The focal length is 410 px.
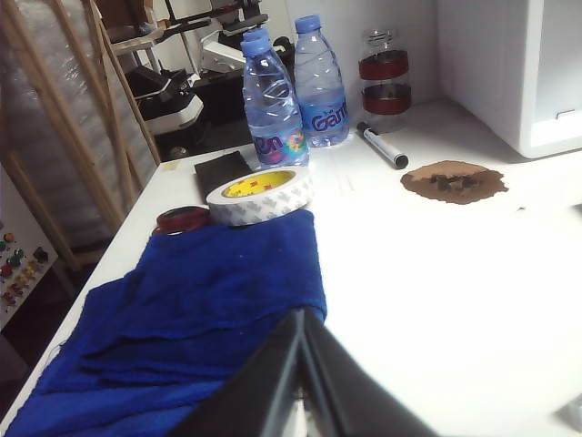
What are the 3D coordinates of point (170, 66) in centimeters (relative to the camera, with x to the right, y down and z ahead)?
(-111.6, -133.9, 360.1)

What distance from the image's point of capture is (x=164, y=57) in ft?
11.52

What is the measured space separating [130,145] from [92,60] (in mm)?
436

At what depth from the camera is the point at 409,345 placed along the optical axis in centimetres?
27.5

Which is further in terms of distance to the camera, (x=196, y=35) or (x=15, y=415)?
(x=196, y=35)

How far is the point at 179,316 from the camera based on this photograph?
0.33 meters

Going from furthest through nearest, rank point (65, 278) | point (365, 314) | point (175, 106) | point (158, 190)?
point (175, 106), point (65, 278), point (158, 190), point (365, 314)

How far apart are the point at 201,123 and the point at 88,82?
1182 millimetres

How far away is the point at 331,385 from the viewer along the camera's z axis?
6.5cm

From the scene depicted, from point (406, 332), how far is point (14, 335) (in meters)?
1.90

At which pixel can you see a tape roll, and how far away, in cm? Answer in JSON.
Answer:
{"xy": [259, 193], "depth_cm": 42.2}

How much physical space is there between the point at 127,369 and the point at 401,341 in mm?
194

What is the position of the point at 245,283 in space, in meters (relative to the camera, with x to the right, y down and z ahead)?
(-0.044, 0.053, 0.344)

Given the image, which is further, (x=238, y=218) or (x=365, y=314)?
(x=238, y=218)

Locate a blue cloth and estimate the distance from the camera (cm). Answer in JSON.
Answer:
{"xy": [192, 310], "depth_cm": 33.0}

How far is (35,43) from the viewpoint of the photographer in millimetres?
1516

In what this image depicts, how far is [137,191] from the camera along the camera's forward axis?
2189 mm

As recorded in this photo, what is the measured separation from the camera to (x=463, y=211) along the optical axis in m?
0.38

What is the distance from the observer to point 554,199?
0.37 m
